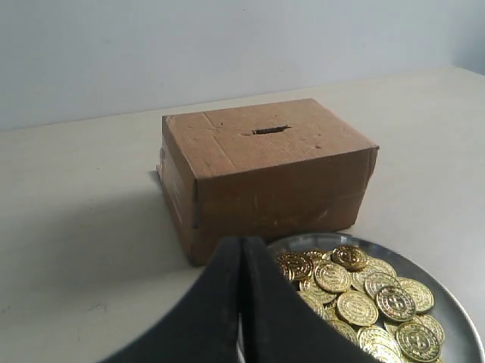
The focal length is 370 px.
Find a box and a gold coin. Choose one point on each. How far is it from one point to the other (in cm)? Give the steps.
Box: pixel (271, 170), depth ≈ 33.6 cm
Gold coin: pixel (356, 308), depth ≈ 32.5 cm
Gap in the image plane ≈ 13.9 cm
Depth gap = 33.6 − 32.5 = 1.1 cm
Total distance = √(gap in the image plane² + depth gap²) = √(13.9² + 1.1²) = 13.9 cm
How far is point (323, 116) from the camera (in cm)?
43.0
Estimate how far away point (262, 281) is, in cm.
8.8
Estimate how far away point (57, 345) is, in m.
0.293
